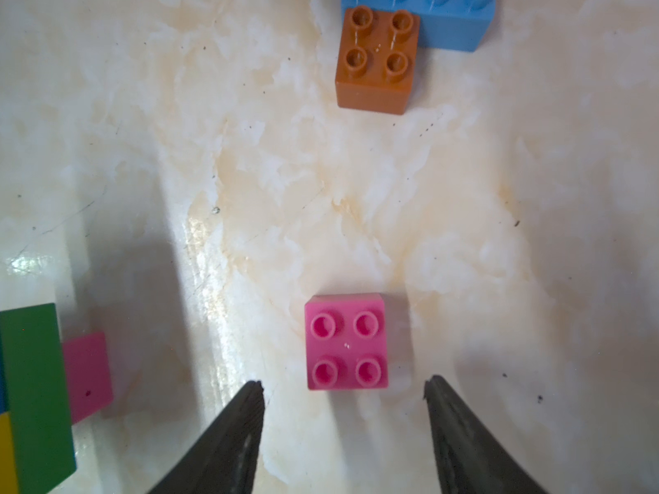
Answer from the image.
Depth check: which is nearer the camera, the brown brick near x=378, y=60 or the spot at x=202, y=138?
the brown brick near x=378, y=60

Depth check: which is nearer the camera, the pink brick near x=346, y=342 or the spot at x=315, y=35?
the pink brick near x=346, y=342

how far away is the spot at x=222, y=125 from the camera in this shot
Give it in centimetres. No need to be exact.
It's 14 centimetres away.

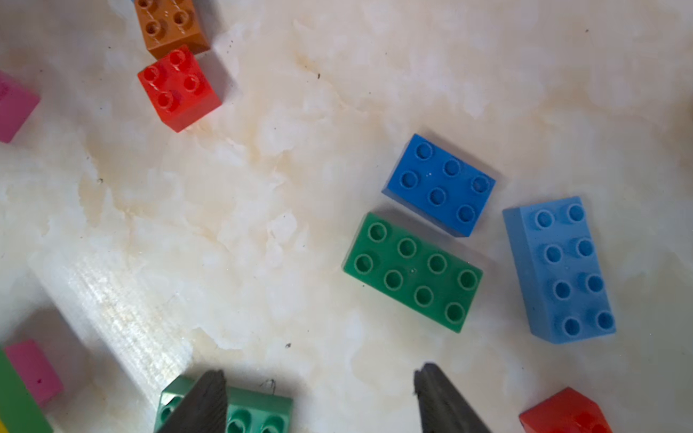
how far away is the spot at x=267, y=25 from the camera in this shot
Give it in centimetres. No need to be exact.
It's 22 centimetres away.

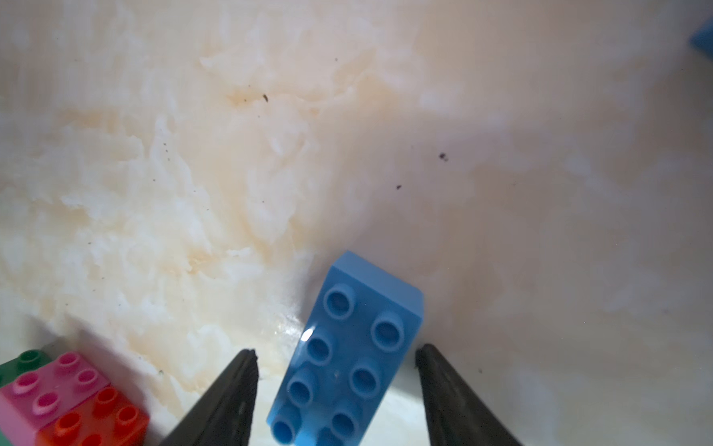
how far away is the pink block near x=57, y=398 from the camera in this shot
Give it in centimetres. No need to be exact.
It's 13 centimetres away.

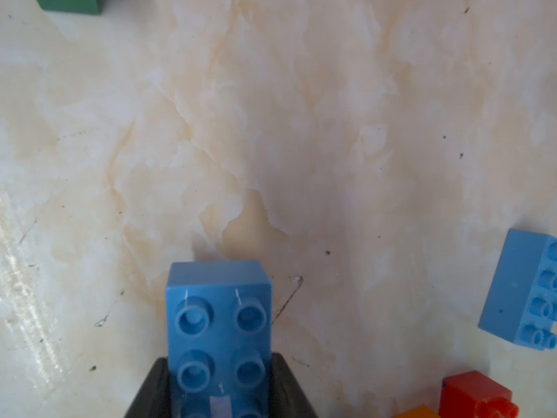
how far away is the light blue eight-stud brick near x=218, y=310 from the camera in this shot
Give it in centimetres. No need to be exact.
It's 8 centimetres away.

